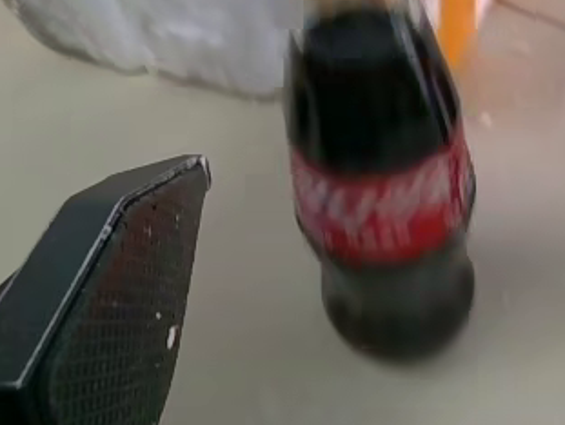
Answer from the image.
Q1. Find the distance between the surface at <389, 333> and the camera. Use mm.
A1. Around 256 mm

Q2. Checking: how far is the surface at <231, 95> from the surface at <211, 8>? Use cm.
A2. Around 6.7 cm

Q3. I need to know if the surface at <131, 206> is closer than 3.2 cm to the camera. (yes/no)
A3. No

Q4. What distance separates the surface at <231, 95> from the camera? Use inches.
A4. Around 14.5 in

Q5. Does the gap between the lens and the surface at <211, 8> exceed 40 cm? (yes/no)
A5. No

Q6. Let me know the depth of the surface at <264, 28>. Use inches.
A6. Around 12.0 in

